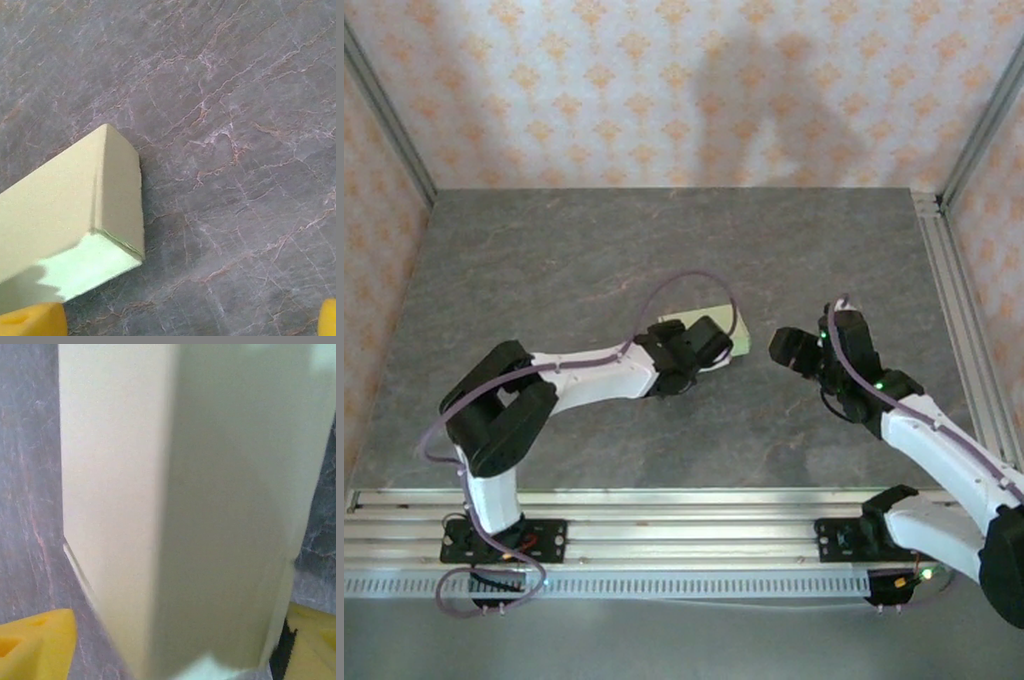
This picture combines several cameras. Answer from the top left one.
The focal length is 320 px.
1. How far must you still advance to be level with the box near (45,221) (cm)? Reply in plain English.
The forward distance from the fingertips along the gripper's axis to the box near (45,221) is 11.2 cm.
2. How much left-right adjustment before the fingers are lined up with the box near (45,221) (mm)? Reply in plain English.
I need to move sideways to line up with the box near (45,221), and the move is 94 mm left.
